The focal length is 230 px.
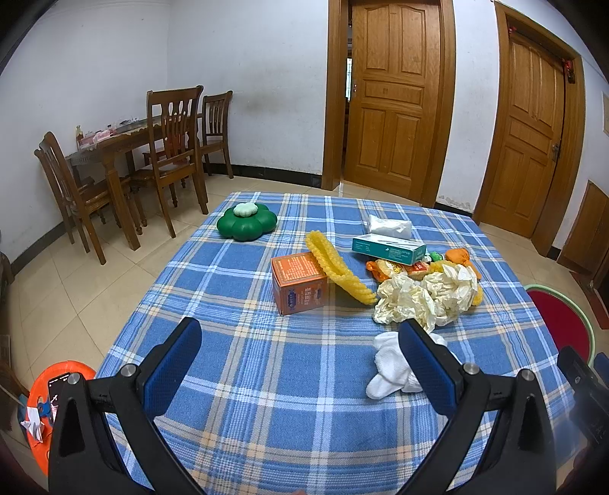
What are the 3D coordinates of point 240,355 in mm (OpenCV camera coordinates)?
(-57, 97, 198)

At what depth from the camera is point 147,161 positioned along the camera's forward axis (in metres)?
2.093

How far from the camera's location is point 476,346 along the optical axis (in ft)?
0.619

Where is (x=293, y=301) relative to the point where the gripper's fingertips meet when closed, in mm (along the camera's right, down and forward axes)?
(-8, 15, 100)

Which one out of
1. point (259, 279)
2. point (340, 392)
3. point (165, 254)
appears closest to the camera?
point (340, 392)

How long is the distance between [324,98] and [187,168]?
116.8 cm

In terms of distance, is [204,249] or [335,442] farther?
[204,249]

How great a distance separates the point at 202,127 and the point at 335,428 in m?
2.611

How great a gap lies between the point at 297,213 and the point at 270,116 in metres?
1.824

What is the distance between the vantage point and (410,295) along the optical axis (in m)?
0.203

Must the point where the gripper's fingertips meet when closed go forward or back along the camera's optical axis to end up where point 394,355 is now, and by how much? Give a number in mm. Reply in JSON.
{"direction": "forward", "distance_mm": 27}

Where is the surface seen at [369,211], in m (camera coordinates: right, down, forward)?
(0.131, -0.078, 0.439)

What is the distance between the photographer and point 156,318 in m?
0.223

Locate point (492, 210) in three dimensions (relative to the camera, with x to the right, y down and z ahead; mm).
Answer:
(1731, -373, 1580)

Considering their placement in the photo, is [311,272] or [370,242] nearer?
[311,272]

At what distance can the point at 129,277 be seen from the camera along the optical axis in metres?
1.070

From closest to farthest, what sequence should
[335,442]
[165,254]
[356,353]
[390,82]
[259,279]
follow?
[335,442]
[356,353]
[259,279]
[165,254]
[390,82]

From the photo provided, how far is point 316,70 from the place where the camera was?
1443 mm

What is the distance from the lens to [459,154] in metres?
1.343

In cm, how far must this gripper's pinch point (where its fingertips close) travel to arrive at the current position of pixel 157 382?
8.7

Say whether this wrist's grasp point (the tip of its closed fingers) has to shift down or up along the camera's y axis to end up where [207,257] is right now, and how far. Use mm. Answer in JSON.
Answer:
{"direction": "up", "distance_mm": 26}

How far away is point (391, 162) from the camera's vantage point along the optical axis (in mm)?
1871

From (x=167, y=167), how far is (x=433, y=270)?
1.552 m

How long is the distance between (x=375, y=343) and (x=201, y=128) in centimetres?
263.7

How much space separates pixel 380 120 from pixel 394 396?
2.099 m

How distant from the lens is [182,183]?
209.3cm

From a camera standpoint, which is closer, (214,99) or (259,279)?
(259,279)
